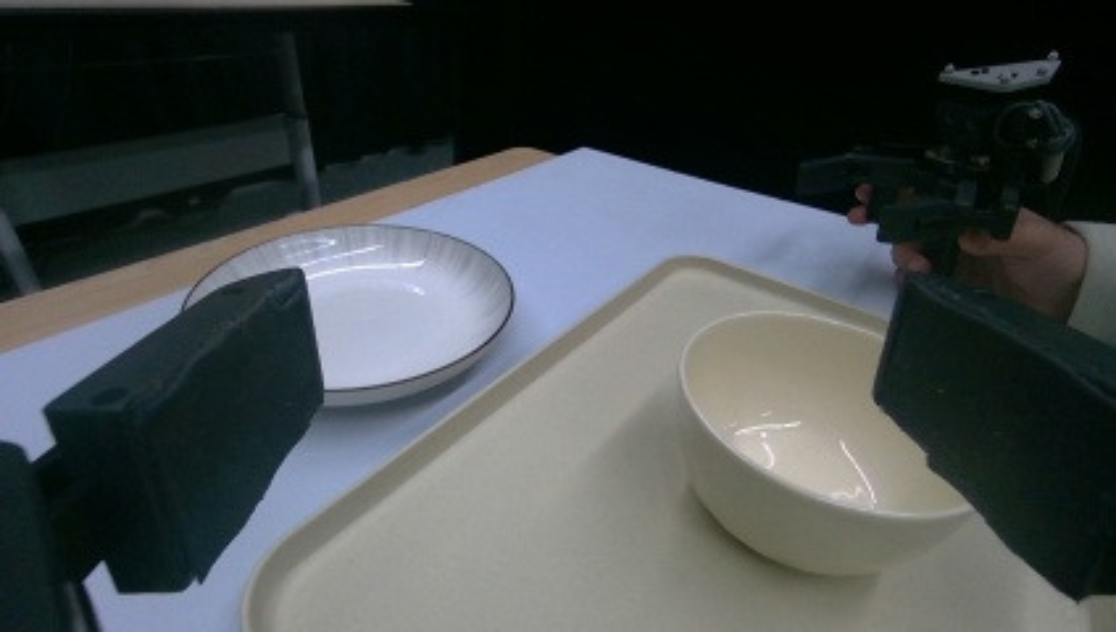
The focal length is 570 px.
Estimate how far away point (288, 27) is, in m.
1.081
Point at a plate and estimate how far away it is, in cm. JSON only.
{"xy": [411, 293], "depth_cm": 38.0}
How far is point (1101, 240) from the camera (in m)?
0.369
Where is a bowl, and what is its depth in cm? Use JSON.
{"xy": [785, 393], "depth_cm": 29.0}
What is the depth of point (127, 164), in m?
1.444
